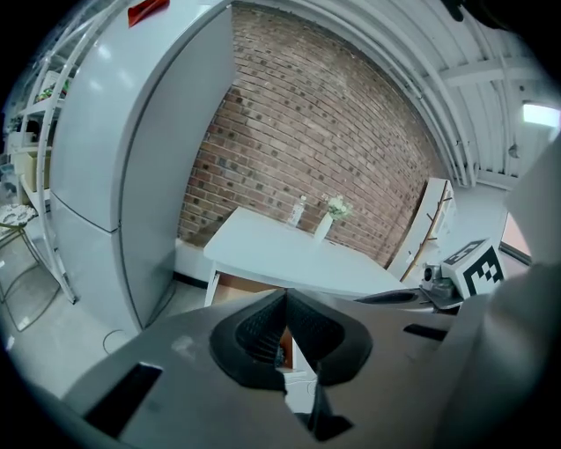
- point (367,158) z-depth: 0.880 m
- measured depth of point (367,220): 1.065 m
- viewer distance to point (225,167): 0.742 m
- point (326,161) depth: 0.838 m
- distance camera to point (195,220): 0.801 m
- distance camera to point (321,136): 0.778 m
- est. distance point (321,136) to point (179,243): 1.204 m
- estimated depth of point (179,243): 0.785 m
